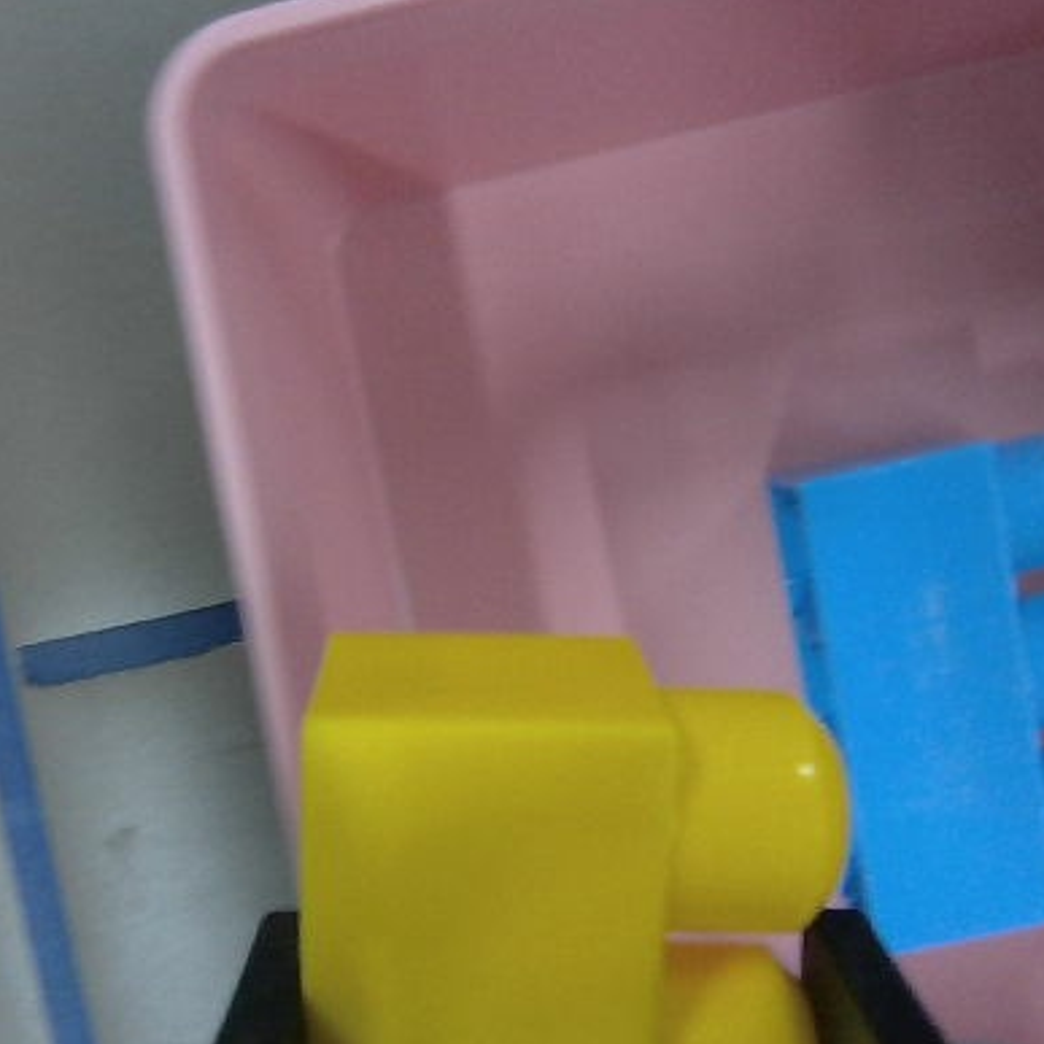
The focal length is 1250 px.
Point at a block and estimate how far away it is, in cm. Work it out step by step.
Location: (940, 667)
Edges: (923, 454), (1008, 930)
Span in the image = √((1008 − 923)² + (930 − 454)²) = 484 px
Actual span ≈ 9.8 cm
Depth = focal length × actual span ÷ span in the image = 1250 × 9.8 ÷ 484 = 25.3 cm
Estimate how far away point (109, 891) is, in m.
0.303
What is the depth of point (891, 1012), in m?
0.127
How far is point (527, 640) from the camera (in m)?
0.154
